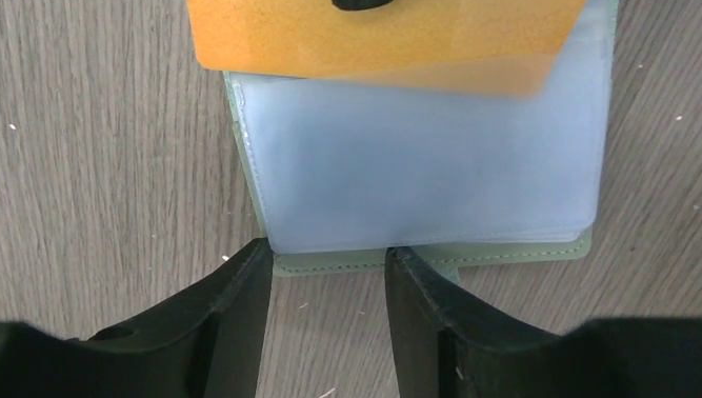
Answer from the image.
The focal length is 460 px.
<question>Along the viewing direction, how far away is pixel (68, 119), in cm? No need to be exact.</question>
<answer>13</answer>
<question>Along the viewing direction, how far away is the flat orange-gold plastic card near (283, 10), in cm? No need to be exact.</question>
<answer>10</answer>
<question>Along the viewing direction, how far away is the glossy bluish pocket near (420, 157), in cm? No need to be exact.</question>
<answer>12</answer>
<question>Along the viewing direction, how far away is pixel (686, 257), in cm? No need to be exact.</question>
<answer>16</answer>
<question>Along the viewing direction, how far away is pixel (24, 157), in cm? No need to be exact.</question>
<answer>14</answer>
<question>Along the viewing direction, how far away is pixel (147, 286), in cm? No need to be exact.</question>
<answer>16</answer>
